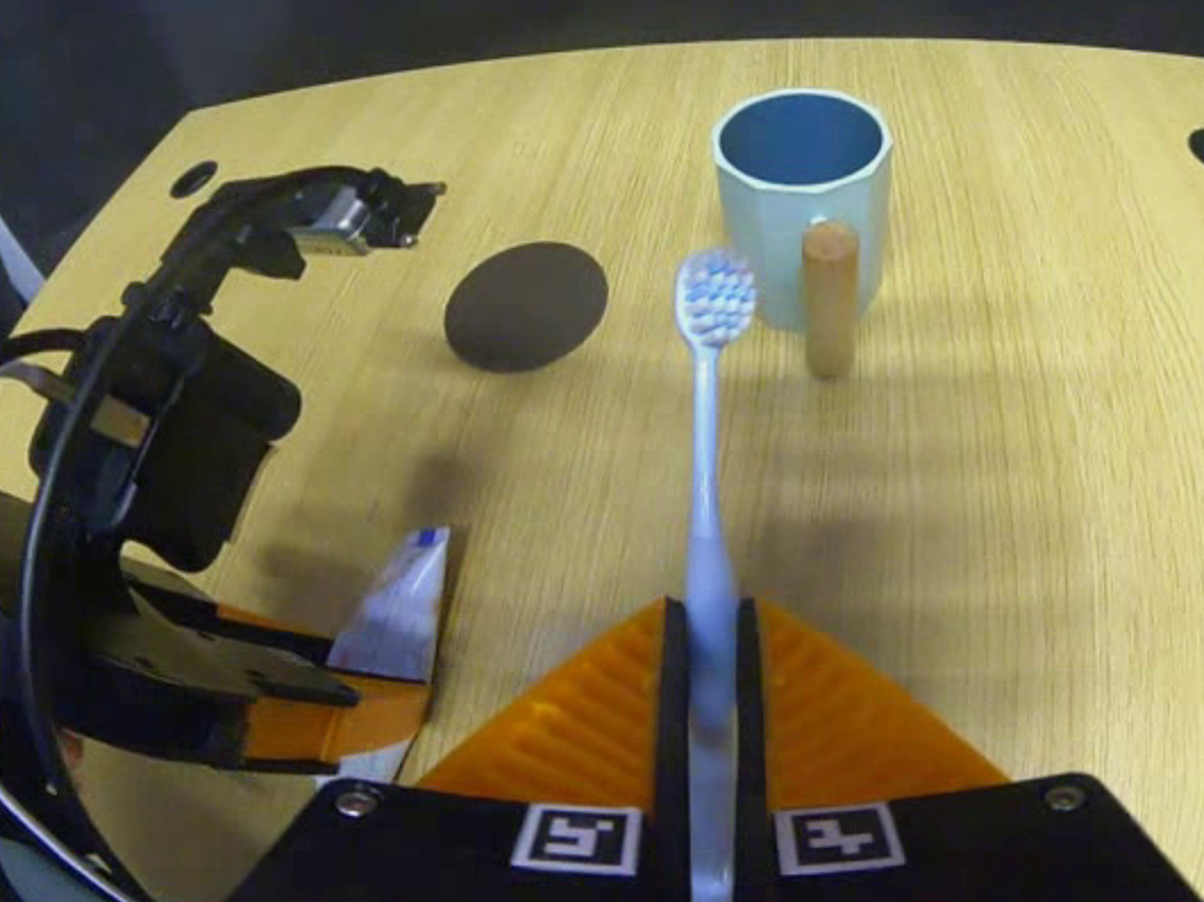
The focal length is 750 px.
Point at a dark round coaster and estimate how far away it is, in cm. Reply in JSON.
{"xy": [525, 301], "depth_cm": 39.1}
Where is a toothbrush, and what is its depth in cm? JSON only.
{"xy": [707, 335], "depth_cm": 15.9}
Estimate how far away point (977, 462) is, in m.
0.297
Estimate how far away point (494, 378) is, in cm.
35.9
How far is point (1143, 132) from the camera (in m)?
0.435
